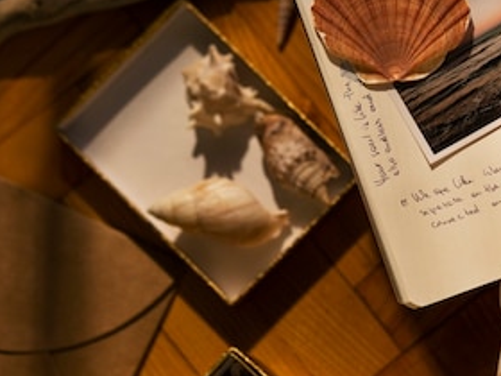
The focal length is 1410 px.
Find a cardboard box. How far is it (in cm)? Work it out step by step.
Pixel: (192, 154)
Endpoints: (117, 65), (288, 247)
Apparent size = √((288 - 117)² + (247 - 65)²) = 250 px
Real size ≈ 16.5 cm
Depth = focal length · real size / apparent size = 1410 · 16.5 / 250 = 93.1 cm
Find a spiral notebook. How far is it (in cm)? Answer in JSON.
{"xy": [484, 133], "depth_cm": 75.2}
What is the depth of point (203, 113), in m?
0.908
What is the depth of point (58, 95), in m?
0.953
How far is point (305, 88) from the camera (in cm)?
94.2
